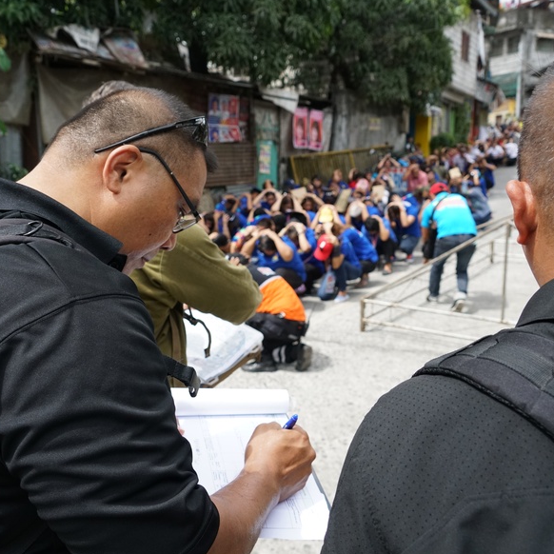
Q: Tell me if the open notebook at <227, 447> would slide into a 0.3 m opening without touching the sides.
A: Yes.
Q: Tell me how wide the black eyeglasses at <194, 135> is. Answer in m.
A: Side to side, the width of the black eyeglasses at <194, 135> is about 0.156 m.
Q: What is the real-world size of the open notebook at <227, 447> at its longest, in m?
A: The true length of the open notebook at <227, 447>, not its pixel size, is 0.310 m.
Q: How much distance separates the camera from the open notebook at <227, 447>, in m?
A: Along the camera's viewing axis, the open notebook at <227, 447> is 1.108 m out.
Q: Report the point-to-point distance between the open notebook at <227, 447> and the black eyeglasses at <194, 135>. Answer in m.
A: The segment joining the open notebook at <227, 447> and the black eyeglasses at <194, 135> has a length of 0.467 m.
